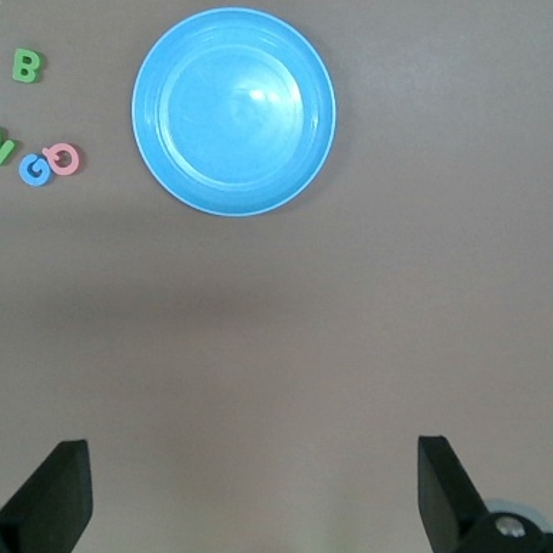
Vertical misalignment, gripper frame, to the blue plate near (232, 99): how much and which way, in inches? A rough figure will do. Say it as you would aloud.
Six inches up.
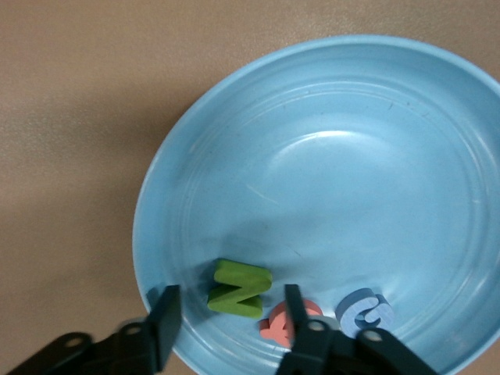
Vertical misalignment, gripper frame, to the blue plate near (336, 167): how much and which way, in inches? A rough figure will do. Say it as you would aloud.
Three inches up.
